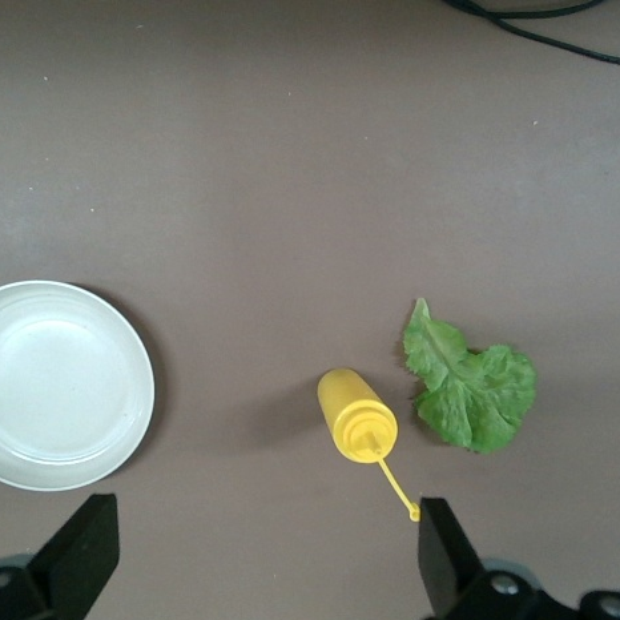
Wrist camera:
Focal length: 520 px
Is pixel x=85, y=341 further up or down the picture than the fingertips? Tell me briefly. In the picture, pixel x=85, y=341 appears further up.
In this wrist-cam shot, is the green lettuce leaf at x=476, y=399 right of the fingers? Yes
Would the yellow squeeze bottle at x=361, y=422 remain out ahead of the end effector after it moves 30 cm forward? No
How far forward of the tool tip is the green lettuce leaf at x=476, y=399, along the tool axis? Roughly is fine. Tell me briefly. Roughly 34 cm ahead of the tips.
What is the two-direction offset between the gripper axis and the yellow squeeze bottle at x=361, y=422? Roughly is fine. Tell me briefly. Move the gripper 5 cm right and 4 cm down.
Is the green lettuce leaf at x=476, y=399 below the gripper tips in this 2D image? No.
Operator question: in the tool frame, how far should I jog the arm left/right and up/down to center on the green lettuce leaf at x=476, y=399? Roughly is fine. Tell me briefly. Move 18 cm right and 6 cm down.
